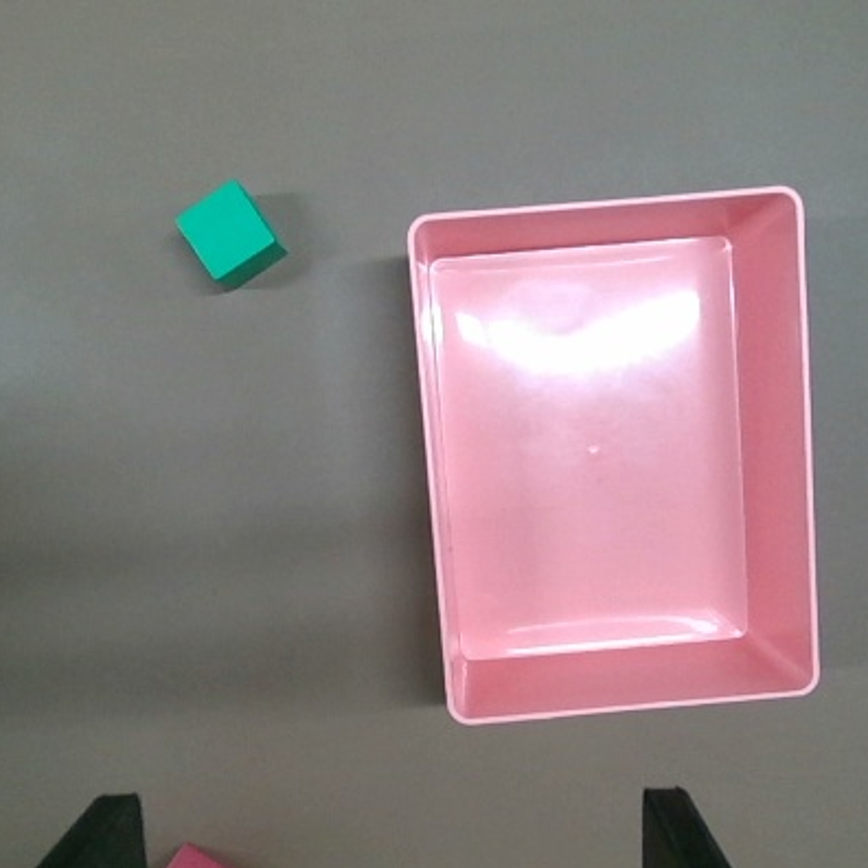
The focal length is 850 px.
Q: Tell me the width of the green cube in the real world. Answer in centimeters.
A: 5.1
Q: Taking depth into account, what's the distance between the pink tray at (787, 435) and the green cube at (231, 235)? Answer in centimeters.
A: 38.9
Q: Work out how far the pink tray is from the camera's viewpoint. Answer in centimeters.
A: 55.7
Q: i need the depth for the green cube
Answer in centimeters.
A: 55.7
